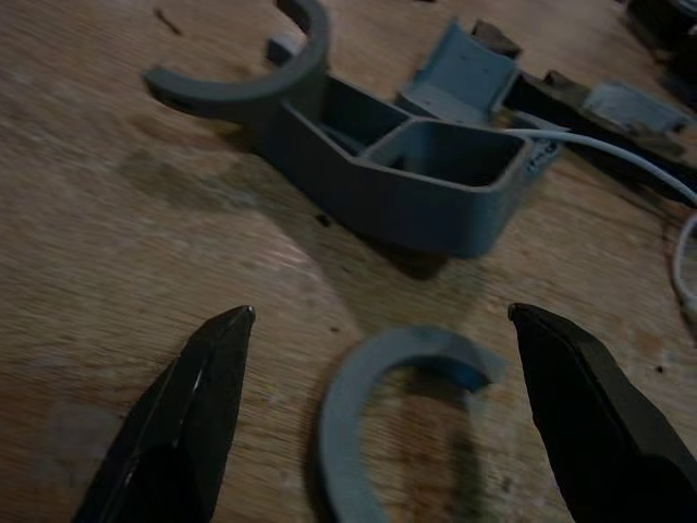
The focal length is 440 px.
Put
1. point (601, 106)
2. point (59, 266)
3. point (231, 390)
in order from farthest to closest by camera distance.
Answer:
point (601, 106), point (59, 266), point (231, 390)

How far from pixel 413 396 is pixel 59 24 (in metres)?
0.189

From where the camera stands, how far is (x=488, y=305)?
0.147 metres

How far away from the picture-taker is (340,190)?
14.4 cm

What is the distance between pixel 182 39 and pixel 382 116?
0.097m

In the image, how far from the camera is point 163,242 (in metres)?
0.126

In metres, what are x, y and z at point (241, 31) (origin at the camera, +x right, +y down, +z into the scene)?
(-0.051, -0.107, 0.210)

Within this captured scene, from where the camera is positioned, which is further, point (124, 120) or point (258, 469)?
point (124, 120)

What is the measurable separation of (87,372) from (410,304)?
0.087m

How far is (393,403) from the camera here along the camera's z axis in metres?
0.117

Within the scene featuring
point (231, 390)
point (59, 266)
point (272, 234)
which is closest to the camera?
point (231, 390)

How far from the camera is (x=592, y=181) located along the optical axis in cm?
22.3

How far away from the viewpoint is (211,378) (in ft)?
0.255

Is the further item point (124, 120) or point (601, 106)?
point (601, 106)

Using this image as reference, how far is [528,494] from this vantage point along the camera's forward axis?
4.42 inches

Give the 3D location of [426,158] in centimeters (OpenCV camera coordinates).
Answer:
(2.9, -3.6, 16.2)

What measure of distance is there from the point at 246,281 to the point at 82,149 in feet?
0.223

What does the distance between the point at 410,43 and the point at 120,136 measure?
7.15 inches

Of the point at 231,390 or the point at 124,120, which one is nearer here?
the point at 231,390

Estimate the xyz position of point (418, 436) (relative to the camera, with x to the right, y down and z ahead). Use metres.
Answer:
(0.018, 0.046, 0.114)

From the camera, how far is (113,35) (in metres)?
0.178

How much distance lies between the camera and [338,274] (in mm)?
137

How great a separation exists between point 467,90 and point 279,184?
123 mm
